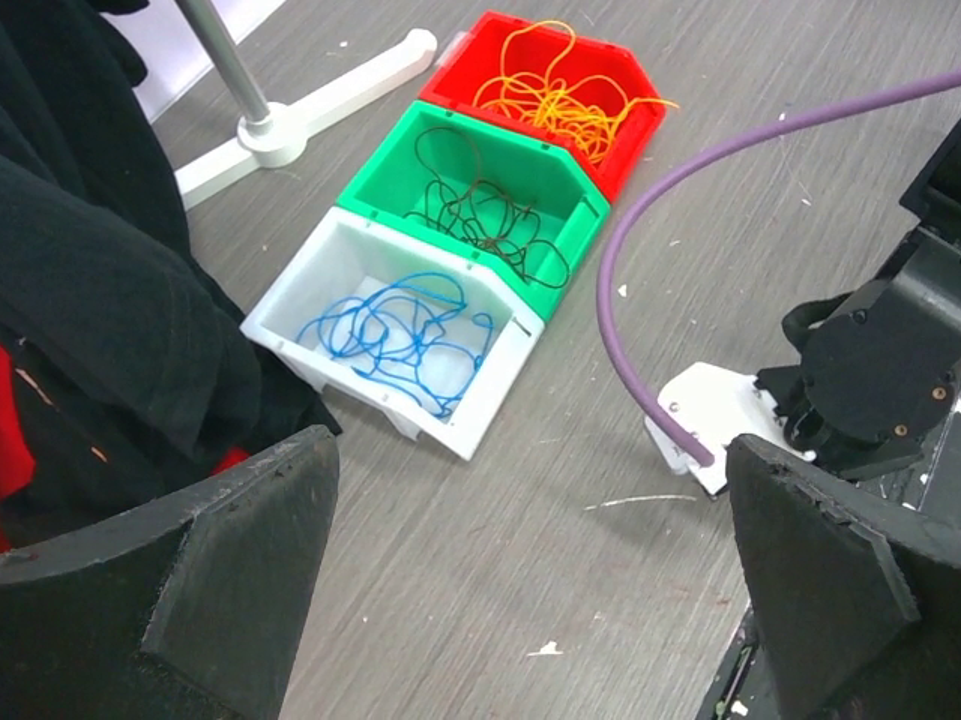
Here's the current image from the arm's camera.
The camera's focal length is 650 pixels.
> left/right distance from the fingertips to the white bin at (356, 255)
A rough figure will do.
Measured left/right from the fingertips, the white bin sits 6 inches to the left.
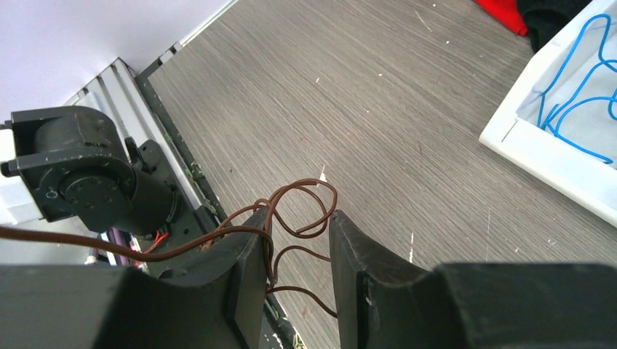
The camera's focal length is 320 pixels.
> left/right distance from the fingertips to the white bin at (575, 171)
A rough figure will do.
Measured left/right from the fingertips, the white bin sits 7 inches to the right.
